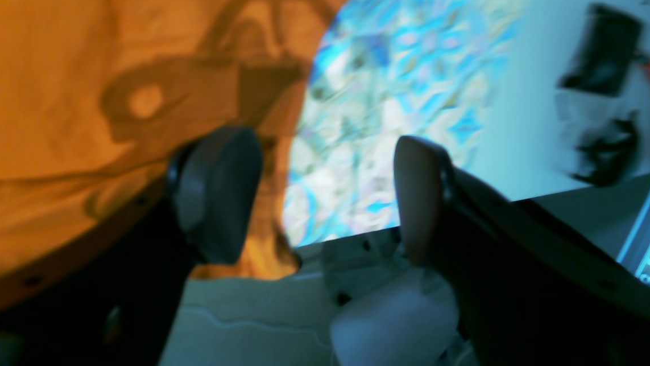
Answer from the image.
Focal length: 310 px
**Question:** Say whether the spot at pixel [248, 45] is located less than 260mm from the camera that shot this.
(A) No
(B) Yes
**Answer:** (B)

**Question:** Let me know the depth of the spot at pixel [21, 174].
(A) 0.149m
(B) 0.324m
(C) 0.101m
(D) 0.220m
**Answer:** (A)

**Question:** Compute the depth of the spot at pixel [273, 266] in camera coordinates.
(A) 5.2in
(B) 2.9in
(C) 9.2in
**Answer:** (C)

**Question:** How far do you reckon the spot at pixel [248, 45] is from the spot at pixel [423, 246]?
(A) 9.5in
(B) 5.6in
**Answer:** (B)

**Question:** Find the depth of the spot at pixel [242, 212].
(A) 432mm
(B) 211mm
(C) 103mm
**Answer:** (C)

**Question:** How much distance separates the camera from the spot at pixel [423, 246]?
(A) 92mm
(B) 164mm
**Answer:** (A)

